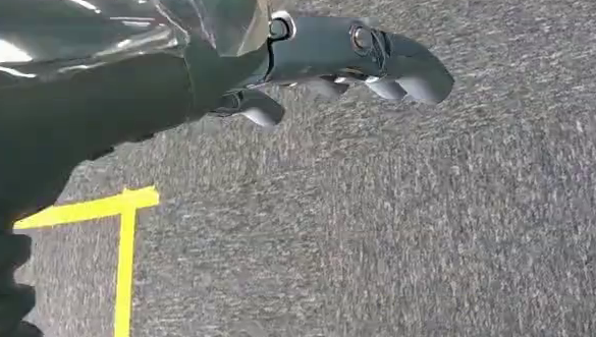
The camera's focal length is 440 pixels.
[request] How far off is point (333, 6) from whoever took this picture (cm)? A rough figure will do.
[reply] 74cm
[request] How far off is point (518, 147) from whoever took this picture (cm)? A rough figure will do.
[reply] 54cm
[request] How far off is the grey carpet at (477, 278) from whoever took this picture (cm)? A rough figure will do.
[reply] 53cm
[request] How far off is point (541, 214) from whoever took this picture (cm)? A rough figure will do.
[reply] 51cm
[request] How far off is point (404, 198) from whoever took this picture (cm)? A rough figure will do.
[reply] 60cm
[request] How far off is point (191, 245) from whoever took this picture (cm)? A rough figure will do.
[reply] 76cm
